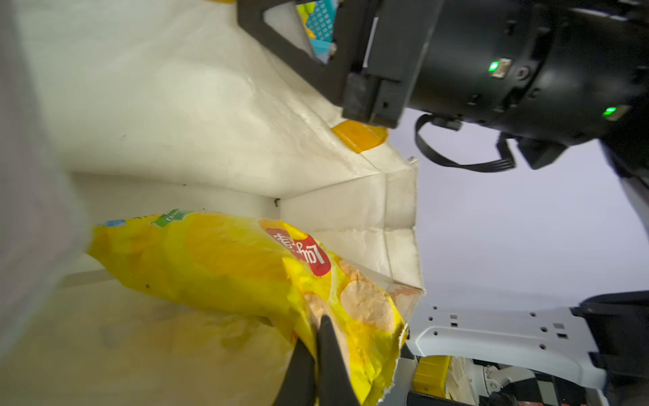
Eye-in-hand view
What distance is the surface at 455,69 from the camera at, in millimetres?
108 millimetres
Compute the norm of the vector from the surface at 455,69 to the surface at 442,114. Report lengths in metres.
0.025 metres
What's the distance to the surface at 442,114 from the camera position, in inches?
5.1 inches
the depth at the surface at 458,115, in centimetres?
12.6 centimetres
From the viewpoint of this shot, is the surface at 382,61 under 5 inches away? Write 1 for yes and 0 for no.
1
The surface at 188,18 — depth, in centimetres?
11.5 centimetres
